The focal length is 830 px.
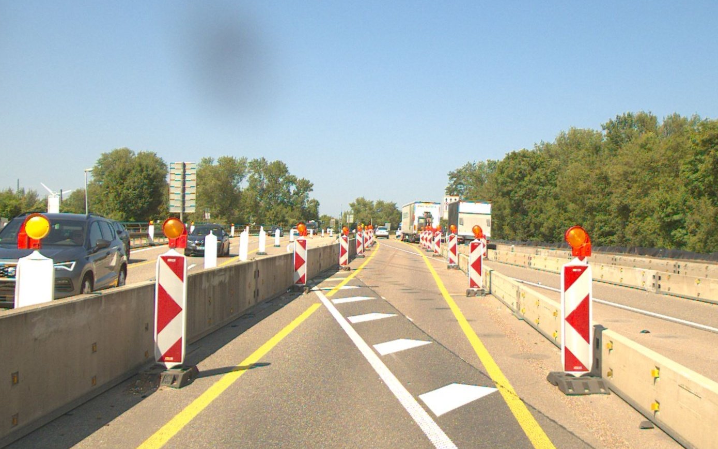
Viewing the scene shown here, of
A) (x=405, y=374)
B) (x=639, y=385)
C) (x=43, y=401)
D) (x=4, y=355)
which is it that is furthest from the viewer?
(x=405, y=374)

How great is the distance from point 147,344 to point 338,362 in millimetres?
2222

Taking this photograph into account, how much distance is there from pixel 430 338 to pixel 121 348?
5.15 m

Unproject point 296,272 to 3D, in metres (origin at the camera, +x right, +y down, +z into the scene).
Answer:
(-1.46, 1.06, 19.60)

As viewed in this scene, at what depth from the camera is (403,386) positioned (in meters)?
8.18

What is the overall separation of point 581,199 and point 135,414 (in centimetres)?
6624

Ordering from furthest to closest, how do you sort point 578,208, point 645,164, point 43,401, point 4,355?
1. point 578,208
2. point 645,164
3. point 43,401
4. point 4,355

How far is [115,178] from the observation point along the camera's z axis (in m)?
73.4

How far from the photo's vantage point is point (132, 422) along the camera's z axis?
651 cm

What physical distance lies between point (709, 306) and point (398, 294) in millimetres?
6947

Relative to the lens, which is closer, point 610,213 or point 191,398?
point 191,398

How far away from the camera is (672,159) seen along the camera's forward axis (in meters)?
56.9

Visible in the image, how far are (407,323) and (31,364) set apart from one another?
862 cm

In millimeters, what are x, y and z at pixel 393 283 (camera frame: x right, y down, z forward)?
(995, 1623, 23946)

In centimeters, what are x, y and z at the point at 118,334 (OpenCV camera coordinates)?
(-224, 97, 783)

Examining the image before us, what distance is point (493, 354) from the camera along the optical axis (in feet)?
34.3

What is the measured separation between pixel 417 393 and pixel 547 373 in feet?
6.54

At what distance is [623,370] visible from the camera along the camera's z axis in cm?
798

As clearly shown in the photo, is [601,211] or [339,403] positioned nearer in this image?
[339,403]

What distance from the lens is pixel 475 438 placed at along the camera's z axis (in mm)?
6269

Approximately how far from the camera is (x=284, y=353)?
10.3m

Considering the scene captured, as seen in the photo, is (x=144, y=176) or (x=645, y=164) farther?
(x=144, y=176)

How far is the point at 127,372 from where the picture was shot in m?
8.15
